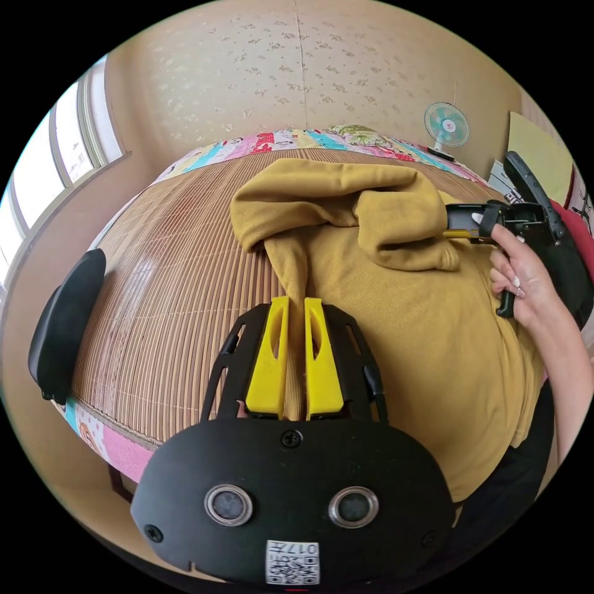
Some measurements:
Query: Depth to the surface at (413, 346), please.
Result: Looks like 16.1 centimeters.
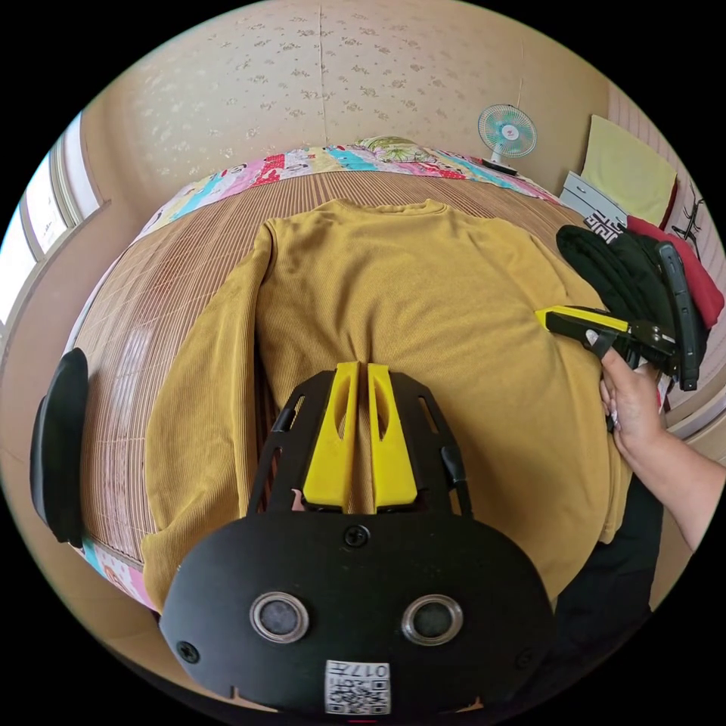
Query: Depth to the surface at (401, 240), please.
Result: Looks like 30.7 centimeters.
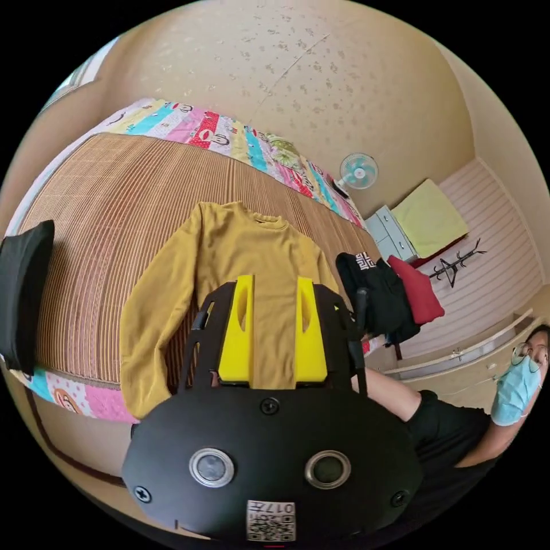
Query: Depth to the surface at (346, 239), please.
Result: Looks like 112.7 centimeters.
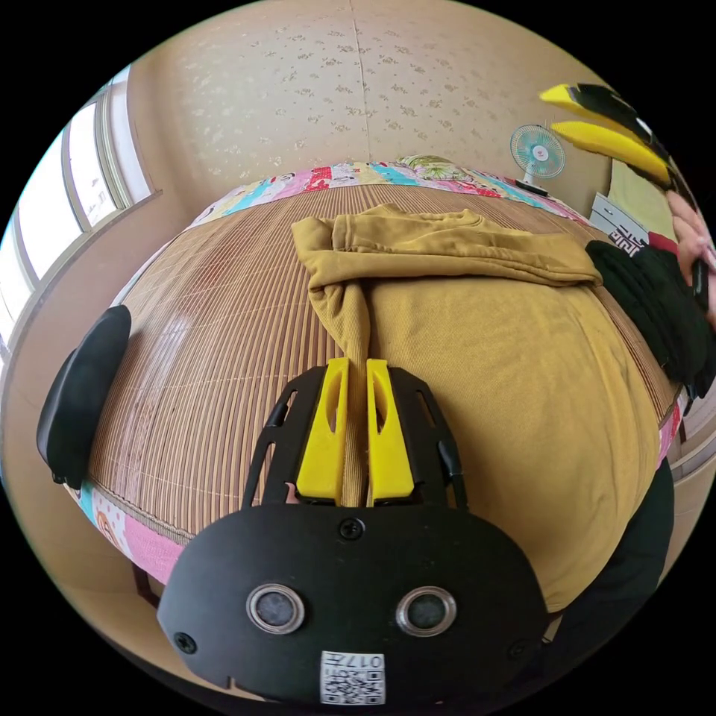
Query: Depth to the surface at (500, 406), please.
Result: Looks like 16.0 centimeters.
